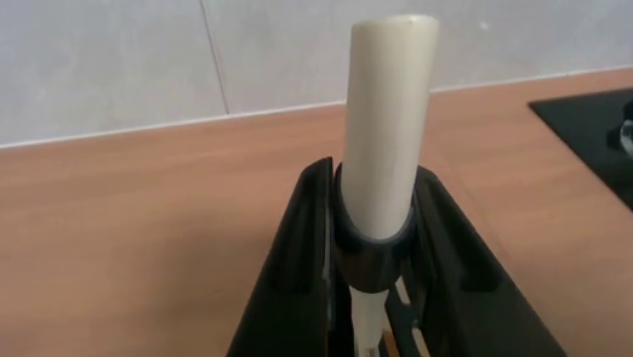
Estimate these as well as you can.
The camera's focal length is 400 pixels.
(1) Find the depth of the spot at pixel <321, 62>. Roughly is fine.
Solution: Estimated at 0.67m.
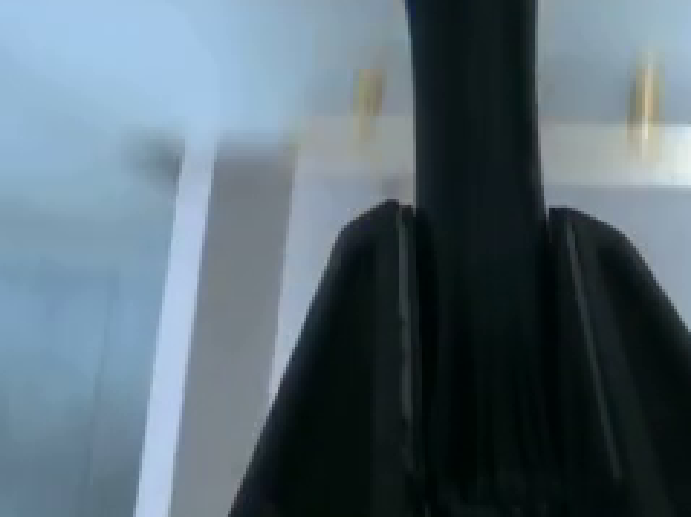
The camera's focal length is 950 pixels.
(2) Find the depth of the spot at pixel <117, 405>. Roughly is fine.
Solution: Estimated at 1.08m.
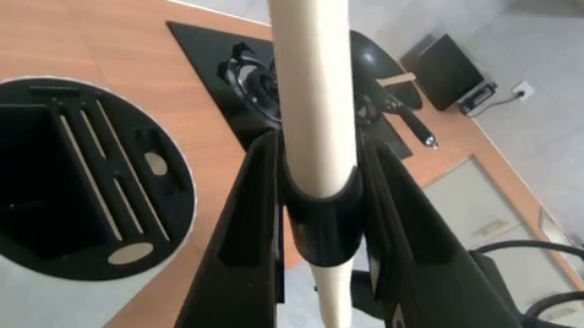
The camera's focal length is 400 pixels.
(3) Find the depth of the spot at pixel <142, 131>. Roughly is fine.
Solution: Estimated at 0.27m.
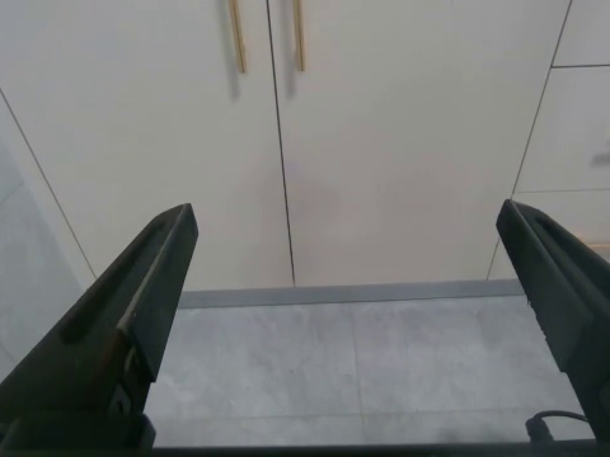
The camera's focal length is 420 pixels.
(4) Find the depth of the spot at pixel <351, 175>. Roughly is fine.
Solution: Estimated at 0.71m.
